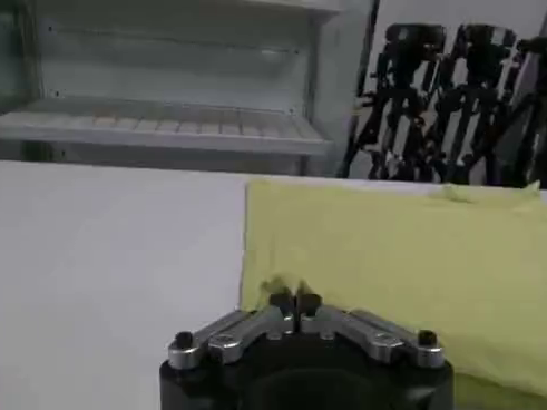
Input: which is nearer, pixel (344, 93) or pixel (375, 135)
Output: pixel (344, 93)
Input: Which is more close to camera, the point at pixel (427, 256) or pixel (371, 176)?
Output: the point at pixel (427, 256)
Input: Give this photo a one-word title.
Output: Gripper
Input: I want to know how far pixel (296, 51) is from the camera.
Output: about 125.9 centimeters
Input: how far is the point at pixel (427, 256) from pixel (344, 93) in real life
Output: about 65.9 centimeters
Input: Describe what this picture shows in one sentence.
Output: A robot gripper with metal fingers is at a white table with a yellow-green cloth on it, with an empty shelf and black tripod-like equipment in the background.
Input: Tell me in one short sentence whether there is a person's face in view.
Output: No, there isn't a face in view.
